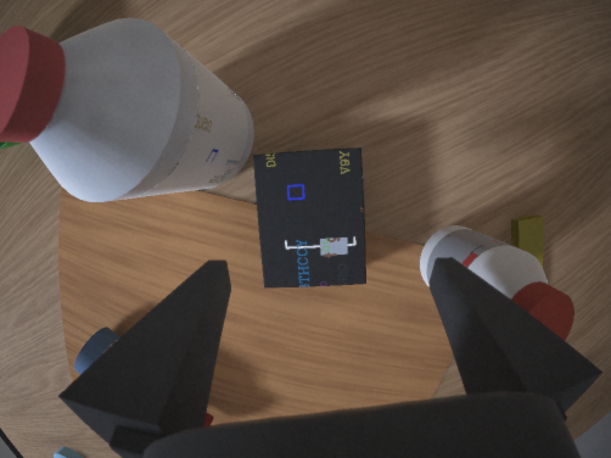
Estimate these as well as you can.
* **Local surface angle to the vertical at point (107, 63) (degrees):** 37
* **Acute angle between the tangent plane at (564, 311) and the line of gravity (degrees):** 90
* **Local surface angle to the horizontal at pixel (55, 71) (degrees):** 90
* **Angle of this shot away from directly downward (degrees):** 10
